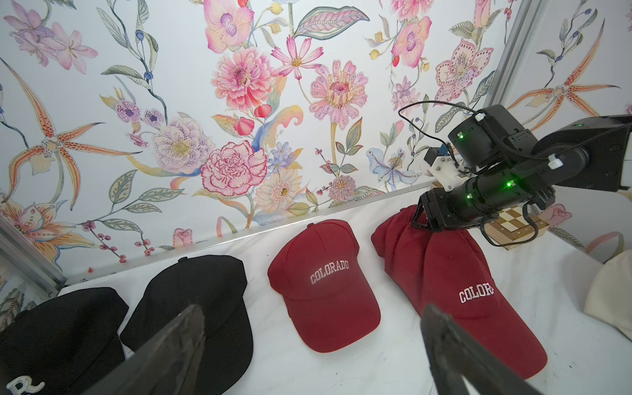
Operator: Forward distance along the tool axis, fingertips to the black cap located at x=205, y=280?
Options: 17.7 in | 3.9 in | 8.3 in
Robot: 8.3 in
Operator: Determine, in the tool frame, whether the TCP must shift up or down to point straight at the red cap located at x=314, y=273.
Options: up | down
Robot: down
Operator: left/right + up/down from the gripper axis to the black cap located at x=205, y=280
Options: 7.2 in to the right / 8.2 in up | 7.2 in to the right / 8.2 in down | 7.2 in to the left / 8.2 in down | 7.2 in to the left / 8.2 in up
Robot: 7.2 in to the left / 8.2 in down
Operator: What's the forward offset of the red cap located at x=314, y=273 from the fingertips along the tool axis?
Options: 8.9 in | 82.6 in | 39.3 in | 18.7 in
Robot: 8.9 in
